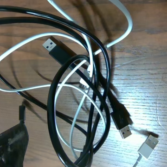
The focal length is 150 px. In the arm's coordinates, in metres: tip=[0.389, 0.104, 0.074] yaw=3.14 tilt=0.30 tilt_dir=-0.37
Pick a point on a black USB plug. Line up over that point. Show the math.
Black USB plug: at (124, 130)
Spot straight below the gripper: (120, 91)
Gap right in the picture: about 0.007 m
Gap up in the picture: about -0.049 m
Picture right, in the arm's axes = (cos(yaw), sin(yaw)) = (cos(3.14), sin(3.14)) = (-1.000, 0.002)
Picture up, in the arm's axes = (-sin(yaw), cos(yaw)) = (-0.002, -1.000)
Move = gap right * picture right + gap up * picture up = 0.007 * (-1.000, 0.002) + (-0.049) * (-0.002, -1.000) = (-0.007, 0.049) m
Goal = tip + move = (0.389, 0.104) + (-0.007, 0.049) = (0.382, 0.153) m
Length of the move = sqrt((-0.007)^2 + 0.049^2) = 0.049 m
Lined up already (within 0.02 m)? 0.049 >= 0.02, so no
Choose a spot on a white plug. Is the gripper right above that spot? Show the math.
White plug: at (148, 144)
Spot straight below the gripper: (120, 91)
Gap right in the picture: about 0.037 m
Gap up in the picture: about -0.069 m
Picture right, in the arm's axes = (cos(yaw), sin(yaw)) = (cos(3.14), sin(3.14)) = (-1.000, 0.002)
Picture up, in the arm's axes = (-sin(yaw), cos(yaw)) = (-0.002, -1.000)
Move = gap right * picture right + gap up * picture up = 0.037 * (-1.000, 0.002) + (-0.069) * (-0.002, -1.000) = (-0.037, 0.069) m
Goal = tip + move = (0.389, 0.104) + (-0.037, 0.069) = (0.352, 0.173) m
Length of the move = sqrt((-0.037)^2 + 0.069^2) = 0.078 m
Lined up (within 0.02 m)? 0.078 >= 0.02, so no
